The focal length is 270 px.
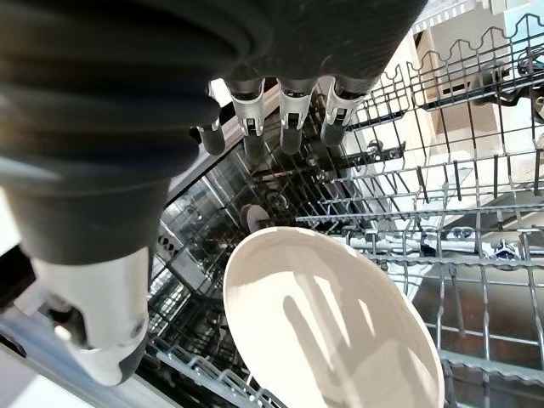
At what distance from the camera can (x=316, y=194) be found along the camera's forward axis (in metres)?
0.56

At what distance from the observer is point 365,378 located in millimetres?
209

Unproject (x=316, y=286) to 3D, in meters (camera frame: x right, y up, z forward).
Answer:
(0.049, -0.059, 0.230)

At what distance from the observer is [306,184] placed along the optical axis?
55.5 centimetres

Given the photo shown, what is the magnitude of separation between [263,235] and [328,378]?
0.13 m

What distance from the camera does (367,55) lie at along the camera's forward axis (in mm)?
73

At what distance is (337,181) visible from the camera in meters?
0.57

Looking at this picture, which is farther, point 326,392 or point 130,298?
point 326,392

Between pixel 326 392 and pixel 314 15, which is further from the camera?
pixel 326 392

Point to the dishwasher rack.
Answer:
[477, 212]

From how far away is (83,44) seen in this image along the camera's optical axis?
0.04 m

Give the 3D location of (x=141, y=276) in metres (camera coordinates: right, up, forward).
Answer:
(-0.029, -0.015, 0.067)

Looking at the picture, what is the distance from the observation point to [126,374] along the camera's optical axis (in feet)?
0.27

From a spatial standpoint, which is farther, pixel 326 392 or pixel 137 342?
pixel 326 392

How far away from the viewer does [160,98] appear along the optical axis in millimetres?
49

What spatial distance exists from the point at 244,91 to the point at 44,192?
10.9cm

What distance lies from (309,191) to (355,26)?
501mm

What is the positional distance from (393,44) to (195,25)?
5.4 cm
